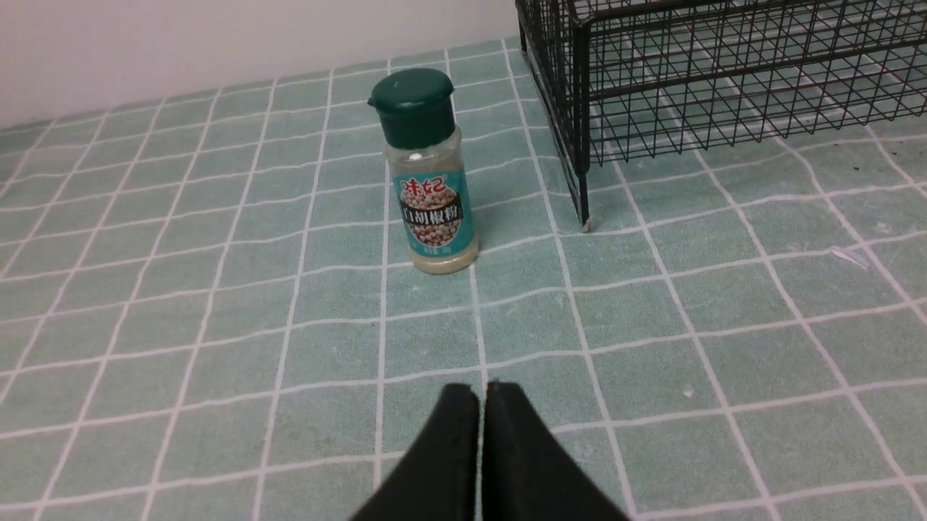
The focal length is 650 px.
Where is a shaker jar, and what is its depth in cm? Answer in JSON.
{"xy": [429, 174], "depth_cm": 30.4}
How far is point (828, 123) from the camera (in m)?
0.407
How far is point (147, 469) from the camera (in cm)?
27.7
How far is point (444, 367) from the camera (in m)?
0.299
